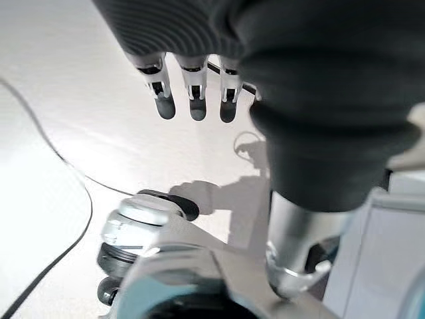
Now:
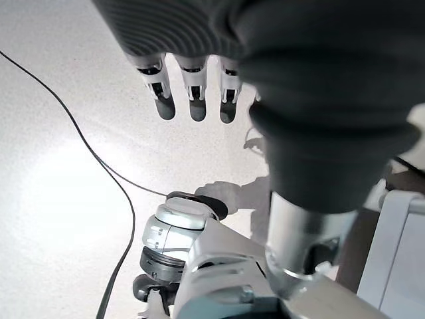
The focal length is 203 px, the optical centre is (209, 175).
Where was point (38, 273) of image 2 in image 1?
out of view
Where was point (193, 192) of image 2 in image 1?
[166, 191]
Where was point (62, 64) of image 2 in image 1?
[24, 57]
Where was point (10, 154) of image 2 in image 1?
out of view
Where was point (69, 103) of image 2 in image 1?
[31, 97]
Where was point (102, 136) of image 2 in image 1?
[66, 132]
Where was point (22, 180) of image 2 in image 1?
out of view
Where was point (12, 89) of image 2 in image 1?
out of view
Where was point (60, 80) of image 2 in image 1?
[21, 73]
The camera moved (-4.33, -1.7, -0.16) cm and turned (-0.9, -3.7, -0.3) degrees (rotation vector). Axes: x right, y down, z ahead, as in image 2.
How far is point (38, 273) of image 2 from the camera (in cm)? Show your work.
In image 1: out of view, so can't triangulate
Estimated depth ≈ 52.0 cm
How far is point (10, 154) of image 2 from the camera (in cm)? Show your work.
In image 1: out of view, so can't triangulate
Estimated depth ≈ 52.4 cm
